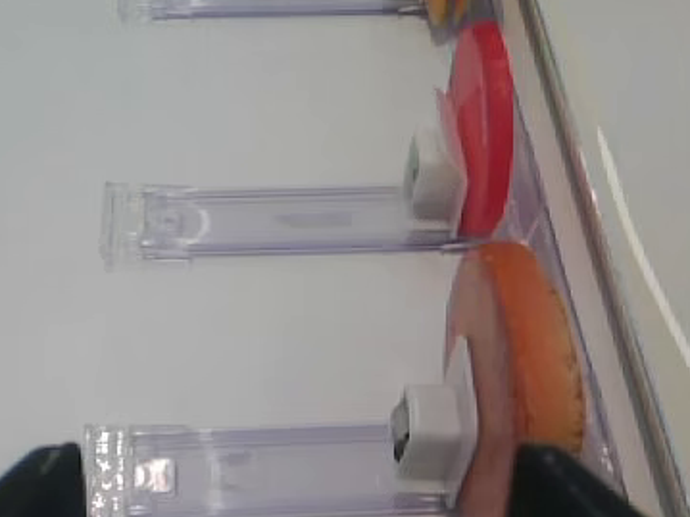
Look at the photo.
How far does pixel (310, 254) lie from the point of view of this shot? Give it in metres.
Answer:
0.344
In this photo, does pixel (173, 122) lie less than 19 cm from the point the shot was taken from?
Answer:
No.
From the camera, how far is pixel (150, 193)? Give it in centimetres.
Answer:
35.6
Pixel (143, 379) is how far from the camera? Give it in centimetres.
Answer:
31.6
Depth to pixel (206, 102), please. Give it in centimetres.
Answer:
38.3
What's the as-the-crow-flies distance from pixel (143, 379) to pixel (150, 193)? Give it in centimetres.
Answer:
7.8
